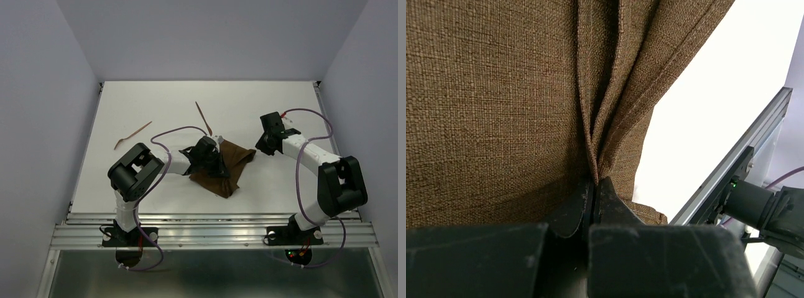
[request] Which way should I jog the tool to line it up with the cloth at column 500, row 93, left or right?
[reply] Left.
